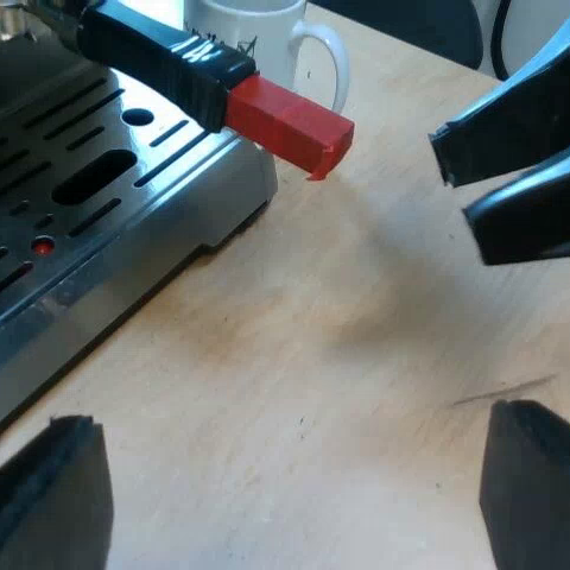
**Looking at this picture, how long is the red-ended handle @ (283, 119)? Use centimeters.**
I'd say 4.9 cm.

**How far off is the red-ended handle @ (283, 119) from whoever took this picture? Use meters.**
Looks like 0.262 m.

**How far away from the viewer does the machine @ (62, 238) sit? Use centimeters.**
Close to 35.0 cm.

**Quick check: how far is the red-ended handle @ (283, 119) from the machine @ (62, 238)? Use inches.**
Around 5.6 in.

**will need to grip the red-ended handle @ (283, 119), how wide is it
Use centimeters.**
About 2.4 cm, judging by the image.

